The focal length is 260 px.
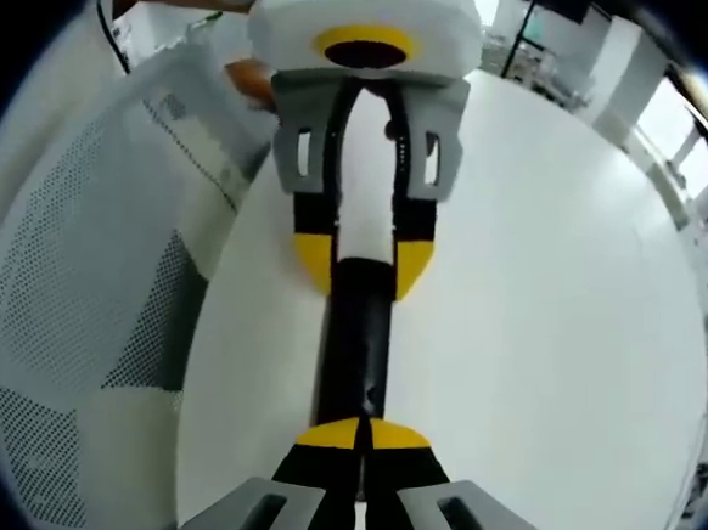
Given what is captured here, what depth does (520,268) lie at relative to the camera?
19.0 cm

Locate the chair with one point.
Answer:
[78,286]

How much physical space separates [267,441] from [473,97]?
531mm

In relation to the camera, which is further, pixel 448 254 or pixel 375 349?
pixel 448 254

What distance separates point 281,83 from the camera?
9.8cm

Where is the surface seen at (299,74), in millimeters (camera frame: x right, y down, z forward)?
(-25, -89, 94)

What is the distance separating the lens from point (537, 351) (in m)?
0.157

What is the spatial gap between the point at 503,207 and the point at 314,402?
238 mm

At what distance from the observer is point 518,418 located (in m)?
0.134

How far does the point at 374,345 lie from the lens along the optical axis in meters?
0.146

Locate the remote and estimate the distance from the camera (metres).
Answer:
(357,347), 0.144 metres

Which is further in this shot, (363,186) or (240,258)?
(363,186)

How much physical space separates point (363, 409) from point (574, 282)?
23.4cm

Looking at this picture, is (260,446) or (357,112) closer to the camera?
(260,446)

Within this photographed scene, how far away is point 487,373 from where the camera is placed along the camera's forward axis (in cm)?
15.1

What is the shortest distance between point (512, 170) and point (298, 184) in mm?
259

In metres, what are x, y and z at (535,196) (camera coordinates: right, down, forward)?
(0.207, -0.085, 0.235)

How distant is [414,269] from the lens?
147mm

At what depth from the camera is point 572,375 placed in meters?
0.147
